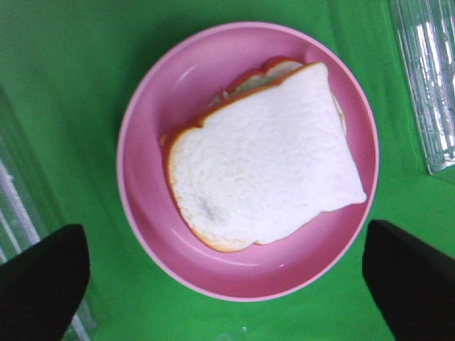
### I need to line up with the bread at pixel [264, 163]. How far sideways? Roughly is fine. Tell me briefly.
About 0.03 m right.

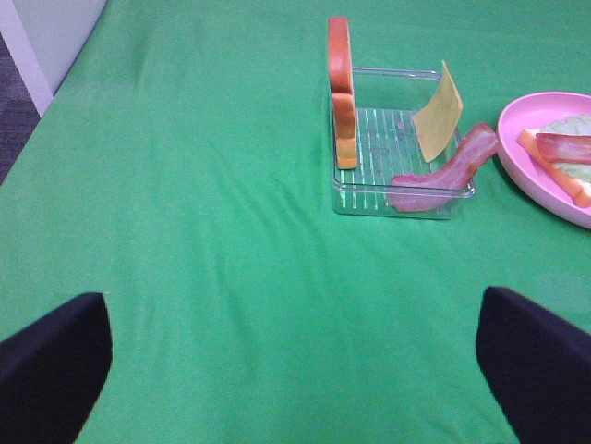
### I need to line up with the bacon at pixel [481, 143]. How far sideways? Roughly is fine. Tell me briefly.
About 0.18 m right.

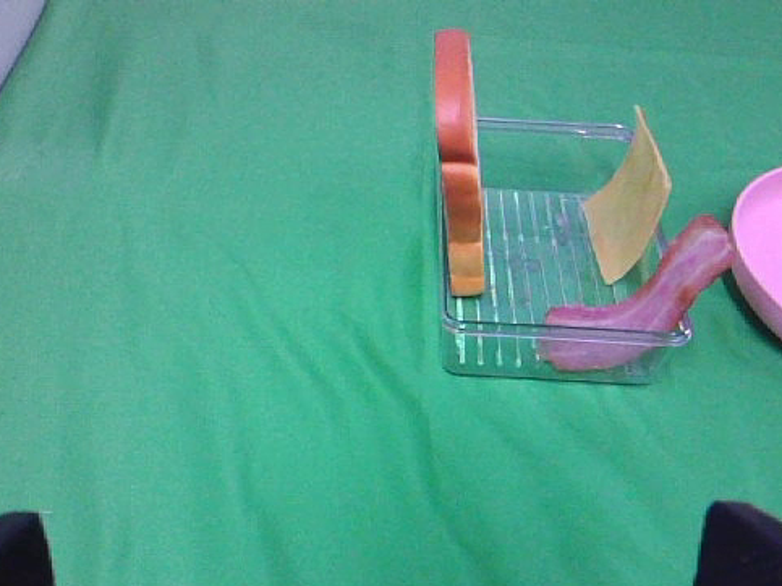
### I need to line up with the bacon at pixel [703, 251]. How far sideways? Roughly is fine. Tell me briefly.
About 0.18 m right.

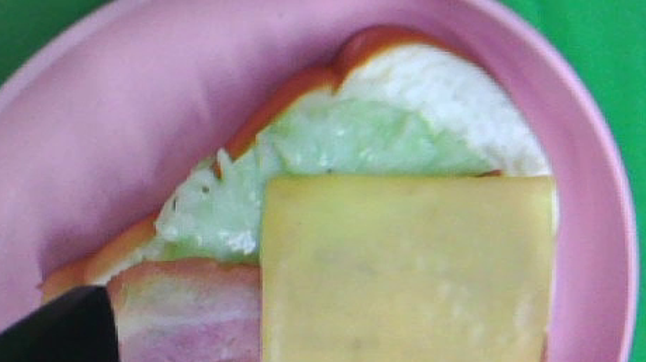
### I need to line up with the bacon at pixel [187, 313]. How far sideways? Roughly is fine. Tell me briefly.
About 0.05 m left.

